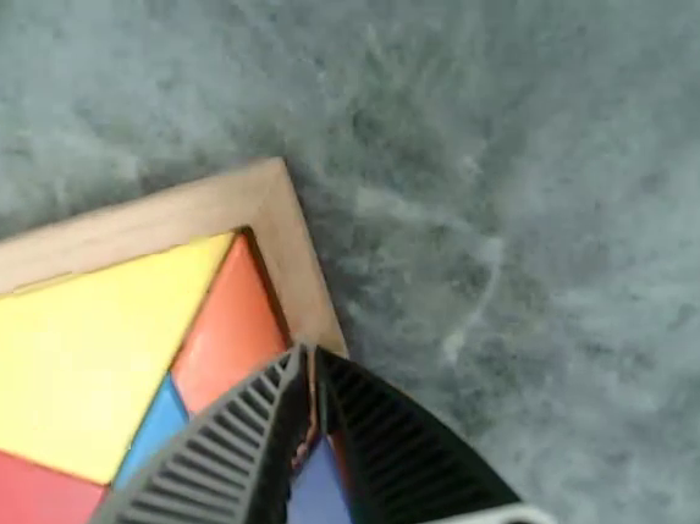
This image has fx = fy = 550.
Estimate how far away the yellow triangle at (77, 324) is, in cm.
10.8
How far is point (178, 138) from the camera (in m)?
0.11
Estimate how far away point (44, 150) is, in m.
0.11
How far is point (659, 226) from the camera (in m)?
0.11
